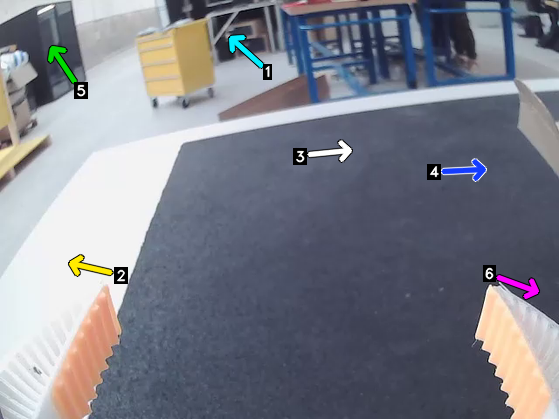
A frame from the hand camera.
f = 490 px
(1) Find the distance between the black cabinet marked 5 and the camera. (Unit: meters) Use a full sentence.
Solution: Seen from the camera, the black cabinet marked 5 lies at a depth of 6.24 meters.
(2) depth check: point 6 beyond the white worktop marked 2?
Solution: no
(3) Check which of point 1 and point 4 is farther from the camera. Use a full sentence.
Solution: Between point 4 and point 1, the one that lies farther from the camera is point 1.
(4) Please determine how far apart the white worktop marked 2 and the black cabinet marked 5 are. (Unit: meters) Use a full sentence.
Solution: A straight line from the white worktop marked 2 to the black cabinet marked 5 would be 7.28 meters long.
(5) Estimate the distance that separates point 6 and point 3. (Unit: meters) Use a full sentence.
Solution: Between point 6 and point 3, the distance is 0.44 meters.
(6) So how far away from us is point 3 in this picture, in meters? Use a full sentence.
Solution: The z-distance from the camera to point 3 is 0.77 meters.
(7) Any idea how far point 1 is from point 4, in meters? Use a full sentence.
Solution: As the crow flies, point 1 to point 4 is 6.45 meters.
